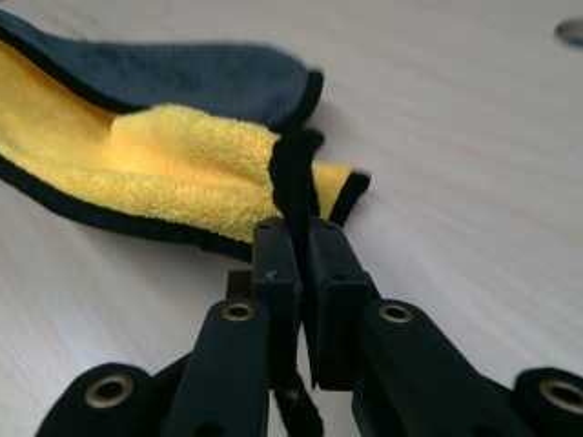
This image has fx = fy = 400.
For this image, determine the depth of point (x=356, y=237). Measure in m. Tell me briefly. Close to 0.218 metres.
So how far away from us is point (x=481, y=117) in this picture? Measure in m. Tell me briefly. Looks like 0.269 metres.
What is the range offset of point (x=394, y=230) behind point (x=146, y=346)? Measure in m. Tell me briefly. It's 0.034 metres farther away.
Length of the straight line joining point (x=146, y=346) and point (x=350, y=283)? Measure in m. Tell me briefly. 0.149 metres
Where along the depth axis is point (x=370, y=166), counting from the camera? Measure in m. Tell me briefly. About 0.248 metres from the camera.
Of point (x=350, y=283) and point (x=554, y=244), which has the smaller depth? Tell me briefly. It looks like point (x=350, y=283) is nearer.
